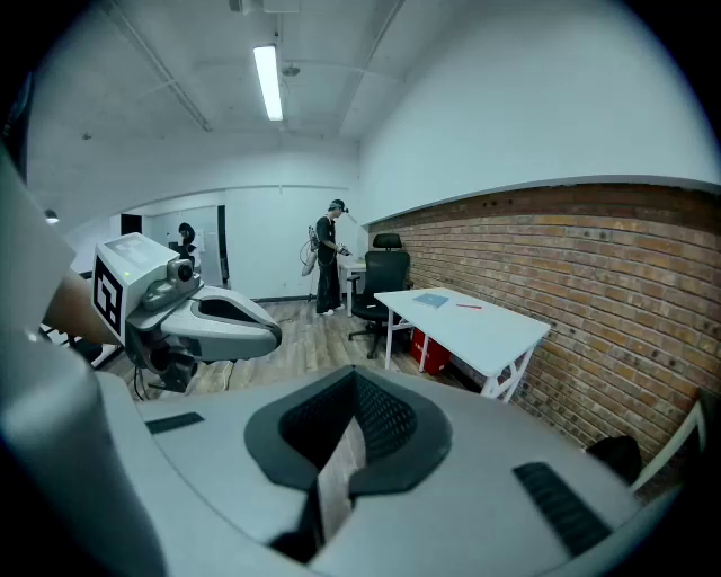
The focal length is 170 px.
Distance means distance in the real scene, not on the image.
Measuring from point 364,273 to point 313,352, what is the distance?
136.4 centimetres

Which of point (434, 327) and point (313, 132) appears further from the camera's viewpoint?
point (313, 132)

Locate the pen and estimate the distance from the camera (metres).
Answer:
(468, 305), 0.846 metres

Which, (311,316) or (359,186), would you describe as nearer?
(311,316)

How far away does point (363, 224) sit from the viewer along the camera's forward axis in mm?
3018

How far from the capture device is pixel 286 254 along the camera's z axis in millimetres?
2955

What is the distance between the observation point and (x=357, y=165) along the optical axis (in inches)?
116.07

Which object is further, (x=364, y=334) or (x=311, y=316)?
(x=311, y=316)

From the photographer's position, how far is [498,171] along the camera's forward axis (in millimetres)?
700

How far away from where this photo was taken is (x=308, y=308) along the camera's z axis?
2.85 metres

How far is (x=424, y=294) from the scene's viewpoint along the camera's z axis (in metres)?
1.04

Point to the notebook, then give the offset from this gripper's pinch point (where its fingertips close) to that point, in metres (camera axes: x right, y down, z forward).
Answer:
(429, 301), offset (0.420, 0.048, 0.812)

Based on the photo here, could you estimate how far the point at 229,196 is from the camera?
2422mm

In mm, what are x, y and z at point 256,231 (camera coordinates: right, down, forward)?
(-1800, -930, 2714)

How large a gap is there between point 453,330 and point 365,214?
103.40 inches

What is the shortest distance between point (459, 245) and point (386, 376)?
142.6cm

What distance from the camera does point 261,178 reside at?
252.1 cm

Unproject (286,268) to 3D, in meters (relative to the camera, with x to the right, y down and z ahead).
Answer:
(-1.301, -0.275, 3.007)

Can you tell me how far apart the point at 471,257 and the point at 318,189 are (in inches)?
110.52
